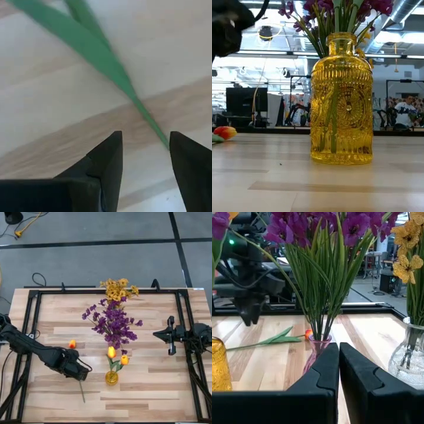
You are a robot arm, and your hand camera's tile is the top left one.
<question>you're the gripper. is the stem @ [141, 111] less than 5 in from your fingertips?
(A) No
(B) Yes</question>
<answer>B</answer>
